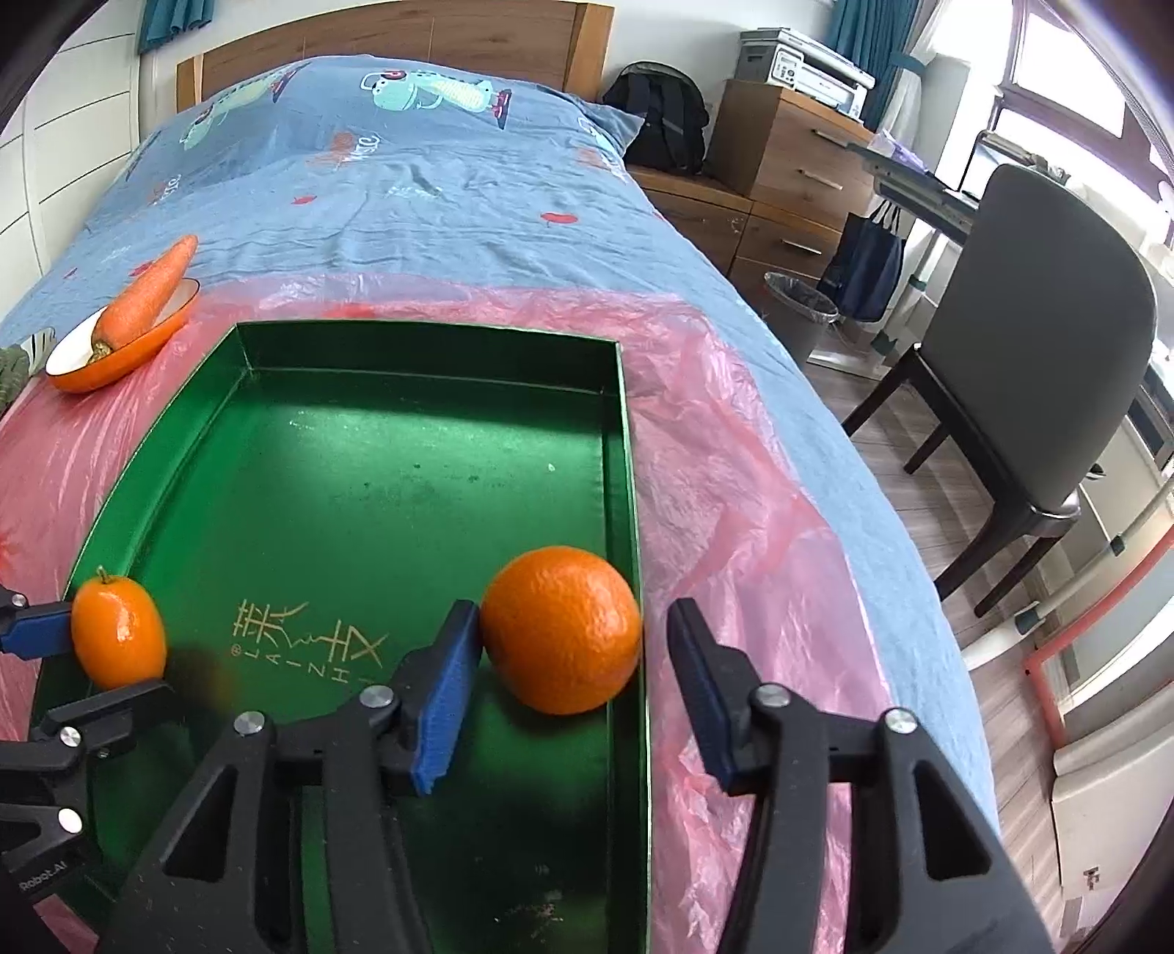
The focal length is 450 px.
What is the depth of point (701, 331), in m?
0.240
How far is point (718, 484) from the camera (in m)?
0.182
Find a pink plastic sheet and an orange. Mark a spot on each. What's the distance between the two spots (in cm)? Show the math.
Pink plastic sheet: pixel (731, 534), depth ≈ 16.2 cm
Orange: pixel (560, 617), depth ≈ 10.7 cm
Difference across the image ≈ 6.4 cm
Depth difference = 16.2 − 10.7 = 5.5 cm
Distance = √(difference across the image² + depth difference²) = √(6.4² + 5.5²) = 8.4 cm
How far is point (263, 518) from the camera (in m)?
0.157
